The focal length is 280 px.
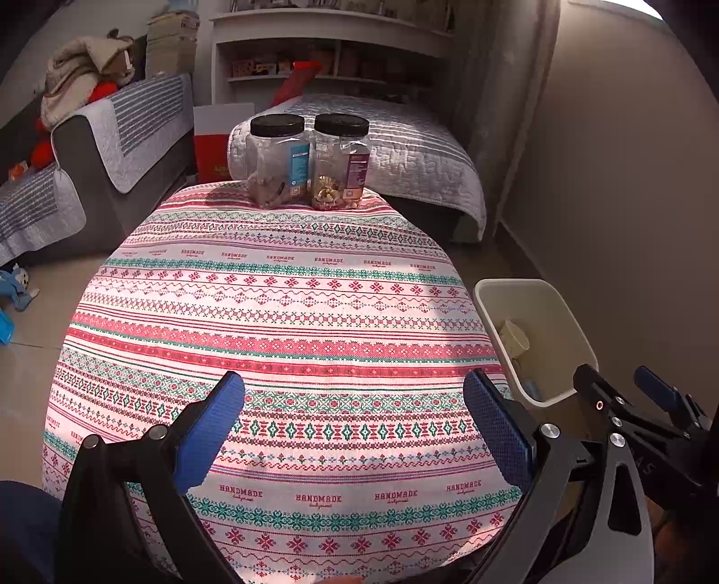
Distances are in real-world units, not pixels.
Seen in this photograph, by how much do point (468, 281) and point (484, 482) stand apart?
2.198 feet

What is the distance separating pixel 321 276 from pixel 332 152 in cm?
21.0

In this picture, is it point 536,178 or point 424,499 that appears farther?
point 536,178

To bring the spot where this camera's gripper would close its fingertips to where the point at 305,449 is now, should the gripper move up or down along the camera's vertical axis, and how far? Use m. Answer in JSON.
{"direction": "down", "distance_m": 0.108}

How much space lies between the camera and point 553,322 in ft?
1.426

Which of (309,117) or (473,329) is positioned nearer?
(473,329)

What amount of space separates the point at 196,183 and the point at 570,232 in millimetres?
1376

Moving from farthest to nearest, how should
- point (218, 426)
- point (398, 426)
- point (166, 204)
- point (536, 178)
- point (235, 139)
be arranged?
point (536, 178) > point (235, 139) > point (166, 204) > point (398, 426) > point (218, 426)

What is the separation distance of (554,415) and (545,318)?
306 mm

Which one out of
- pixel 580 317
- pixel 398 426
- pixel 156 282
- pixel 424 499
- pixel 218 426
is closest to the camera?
pixel 218 426

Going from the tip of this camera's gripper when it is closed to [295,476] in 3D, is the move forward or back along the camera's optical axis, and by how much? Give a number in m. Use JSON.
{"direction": "forward", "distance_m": 0.079}

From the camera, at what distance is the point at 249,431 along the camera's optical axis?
0.231 metres

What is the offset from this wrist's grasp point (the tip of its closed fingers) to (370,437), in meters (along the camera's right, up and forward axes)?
(0.017, -0.102, 0.115)

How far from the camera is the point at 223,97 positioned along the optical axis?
0.843 meters

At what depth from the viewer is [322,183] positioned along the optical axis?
0.448m

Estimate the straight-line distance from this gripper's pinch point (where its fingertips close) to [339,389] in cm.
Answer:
15.8

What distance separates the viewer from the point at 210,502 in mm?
175

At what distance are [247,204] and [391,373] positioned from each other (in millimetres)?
387

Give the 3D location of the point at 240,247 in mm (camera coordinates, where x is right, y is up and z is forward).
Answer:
(-172, 75, 391)

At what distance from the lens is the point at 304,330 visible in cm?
31.8

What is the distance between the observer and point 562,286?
26.13 inches

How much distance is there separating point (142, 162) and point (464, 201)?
97.1cm

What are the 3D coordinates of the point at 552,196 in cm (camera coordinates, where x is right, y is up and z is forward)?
(62.5, 31.7, 66.5)

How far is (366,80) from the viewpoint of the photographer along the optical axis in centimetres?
98.4

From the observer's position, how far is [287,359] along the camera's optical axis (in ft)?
0.951

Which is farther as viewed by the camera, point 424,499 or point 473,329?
point 473,329

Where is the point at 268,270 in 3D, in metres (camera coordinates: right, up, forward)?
(-0.119, 0.037, 0.372)
